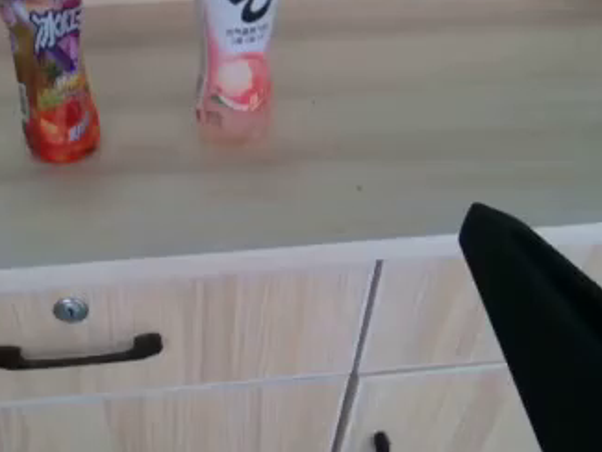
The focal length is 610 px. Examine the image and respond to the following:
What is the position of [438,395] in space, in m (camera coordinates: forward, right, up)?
(0.529, 0.112, -0.143)

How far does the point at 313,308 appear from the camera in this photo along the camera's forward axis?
15.96 inches

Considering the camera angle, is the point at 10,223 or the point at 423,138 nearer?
the point at 10,223

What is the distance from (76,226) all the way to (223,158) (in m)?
0.120

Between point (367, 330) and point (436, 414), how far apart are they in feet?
0.522

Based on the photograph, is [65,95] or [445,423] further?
[445,423]

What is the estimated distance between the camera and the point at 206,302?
14.72 inches

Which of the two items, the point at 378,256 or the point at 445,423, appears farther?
the point at 445,423

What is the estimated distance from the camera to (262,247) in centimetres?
36.8

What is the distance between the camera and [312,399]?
0.485 m

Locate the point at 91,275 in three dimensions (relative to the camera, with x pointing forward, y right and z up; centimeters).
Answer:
(33.9, -12.2, -2.9)

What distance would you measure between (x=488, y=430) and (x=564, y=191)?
0.856 ft

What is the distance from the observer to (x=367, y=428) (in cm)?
54.0

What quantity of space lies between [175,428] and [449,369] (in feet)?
0.731

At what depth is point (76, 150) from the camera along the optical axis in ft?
1.358

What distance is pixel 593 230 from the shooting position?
0.427 m

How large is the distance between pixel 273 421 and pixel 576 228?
0.861 ft

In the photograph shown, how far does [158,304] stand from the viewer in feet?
1.194

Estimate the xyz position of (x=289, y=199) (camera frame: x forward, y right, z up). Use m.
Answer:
(0.405, -0.009, 0.017)

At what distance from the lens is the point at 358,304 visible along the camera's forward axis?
415 millimetres

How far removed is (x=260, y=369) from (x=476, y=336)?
16.6 centimetres
